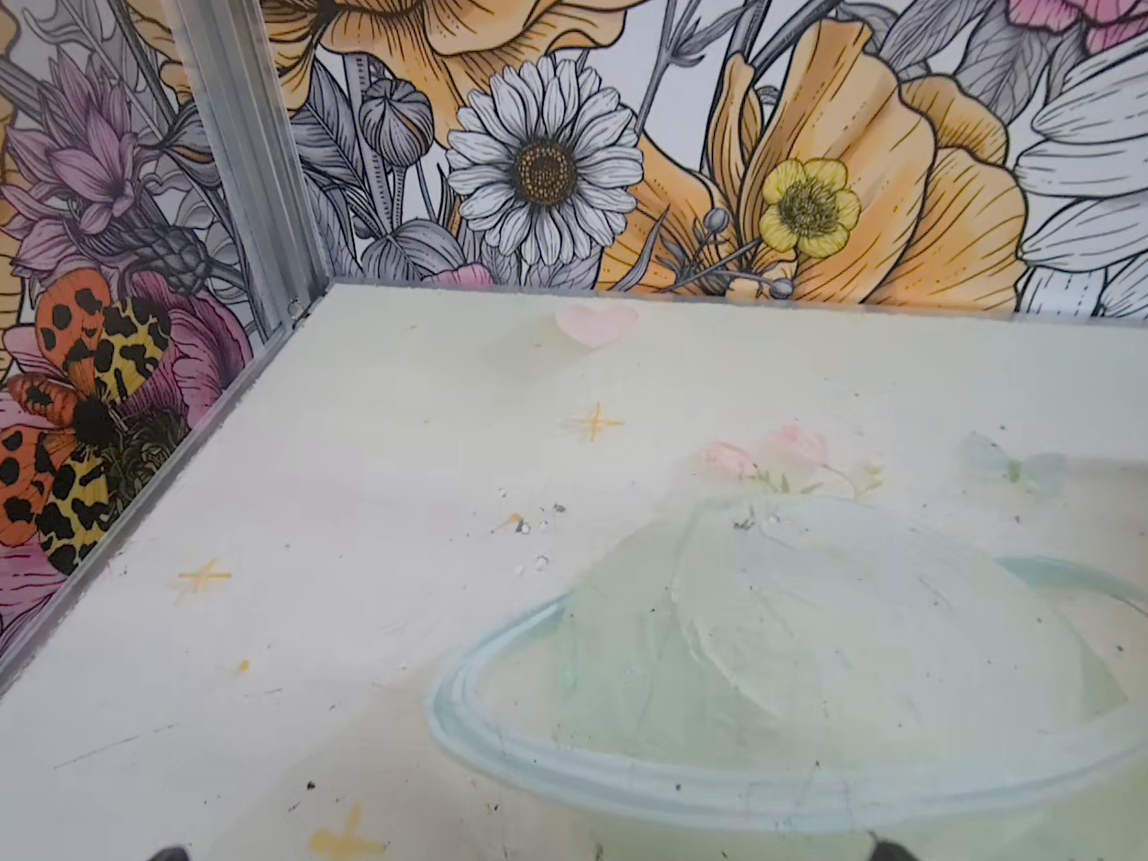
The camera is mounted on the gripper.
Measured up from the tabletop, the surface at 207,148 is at 8.5 cm.
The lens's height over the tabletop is 21.2 cm.
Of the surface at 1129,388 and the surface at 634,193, the surface at 1129,388 is lower.
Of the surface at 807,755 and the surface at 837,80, the surface at 807,755 is lower.
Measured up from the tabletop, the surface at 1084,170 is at 6.4 cm.
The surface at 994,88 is 10.2 cm above the tabletop.
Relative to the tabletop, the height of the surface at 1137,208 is 4.5 cm.
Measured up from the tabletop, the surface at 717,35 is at 12.7 cm.
